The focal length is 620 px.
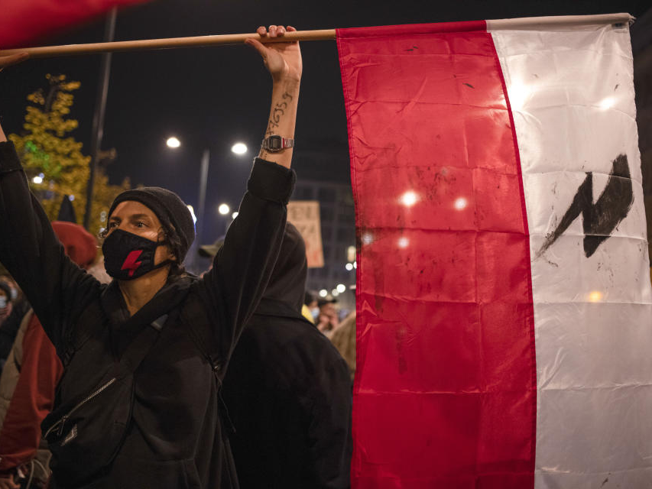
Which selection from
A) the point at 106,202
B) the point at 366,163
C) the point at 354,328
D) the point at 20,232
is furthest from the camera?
the point at 106,202

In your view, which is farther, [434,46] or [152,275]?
[434,46]

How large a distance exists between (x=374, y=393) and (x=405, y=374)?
0.15 meters

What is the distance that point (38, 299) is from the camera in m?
2.36

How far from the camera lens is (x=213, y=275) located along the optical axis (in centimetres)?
235

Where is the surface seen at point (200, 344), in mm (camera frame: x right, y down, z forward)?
(-461, 370, 2287)

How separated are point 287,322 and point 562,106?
5.29 ft

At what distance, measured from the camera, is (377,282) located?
8.46 ft

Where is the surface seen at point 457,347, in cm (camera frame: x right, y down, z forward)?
(55, 43, 257)

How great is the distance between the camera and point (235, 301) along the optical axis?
2.28 meters

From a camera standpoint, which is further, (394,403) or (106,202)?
(106,202)

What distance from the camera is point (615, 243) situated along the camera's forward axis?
2.77 meters

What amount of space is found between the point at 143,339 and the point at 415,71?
5.59ft

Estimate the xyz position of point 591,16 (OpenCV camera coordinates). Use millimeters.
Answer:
(1267, -1086, 2951)

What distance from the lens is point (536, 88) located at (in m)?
2.91

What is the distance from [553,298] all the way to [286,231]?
1247 millimetres

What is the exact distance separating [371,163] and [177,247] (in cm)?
91

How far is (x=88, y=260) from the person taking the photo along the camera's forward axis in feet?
15.0

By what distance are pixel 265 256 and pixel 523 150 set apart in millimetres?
1341

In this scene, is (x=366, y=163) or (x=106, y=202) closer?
(x=366, y=163)

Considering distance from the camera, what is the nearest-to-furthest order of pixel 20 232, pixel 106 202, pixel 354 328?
pixel 20 232 < pixel 354 328 < pixel 106 202

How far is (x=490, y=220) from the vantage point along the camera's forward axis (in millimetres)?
2717

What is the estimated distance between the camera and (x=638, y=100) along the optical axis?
1357 inches
